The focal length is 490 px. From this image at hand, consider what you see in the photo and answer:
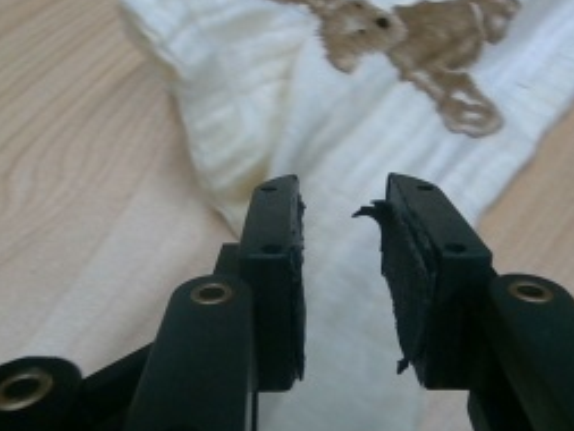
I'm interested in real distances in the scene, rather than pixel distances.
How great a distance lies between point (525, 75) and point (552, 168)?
0.04 meters

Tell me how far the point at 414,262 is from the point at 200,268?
0.260 feet

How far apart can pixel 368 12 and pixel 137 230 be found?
0.10 m

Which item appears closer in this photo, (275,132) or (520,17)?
(275,132)

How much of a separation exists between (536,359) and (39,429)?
0.188ft

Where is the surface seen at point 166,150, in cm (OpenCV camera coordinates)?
(-3.9, -2.1, 16.4)

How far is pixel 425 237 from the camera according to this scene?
0.266 ft

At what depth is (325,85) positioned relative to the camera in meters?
0.14

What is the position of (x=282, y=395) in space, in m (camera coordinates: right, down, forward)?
(-0.001, 0.048, 0.131)

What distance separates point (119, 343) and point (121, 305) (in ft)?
0.04

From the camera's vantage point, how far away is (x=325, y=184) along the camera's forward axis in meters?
0.14

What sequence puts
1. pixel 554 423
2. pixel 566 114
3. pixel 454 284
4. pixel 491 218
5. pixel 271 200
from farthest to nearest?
1. pixel 566 114
2. pixel 491 218
3. pixel 271 200
4. pixel 454 284
5. pixel 554 423

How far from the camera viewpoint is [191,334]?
2.58 inches

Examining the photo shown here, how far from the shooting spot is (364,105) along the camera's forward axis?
0.495 ft

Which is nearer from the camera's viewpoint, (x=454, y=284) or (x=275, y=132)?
(x=454, y=284)

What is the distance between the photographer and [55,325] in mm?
137

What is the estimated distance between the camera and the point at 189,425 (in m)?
0.05

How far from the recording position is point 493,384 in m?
0.07

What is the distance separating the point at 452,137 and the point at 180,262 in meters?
0.10

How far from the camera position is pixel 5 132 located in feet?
0.54

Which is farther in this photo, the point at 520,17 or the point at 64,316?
the point at 520,17

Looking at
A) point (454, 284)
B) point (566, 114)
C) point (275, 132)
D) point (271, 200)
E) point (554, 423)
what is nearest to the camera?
point (554, 423)

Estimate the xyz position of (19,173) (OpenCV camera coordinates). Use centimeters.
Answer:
(-8.4, -1.3, 15.8)
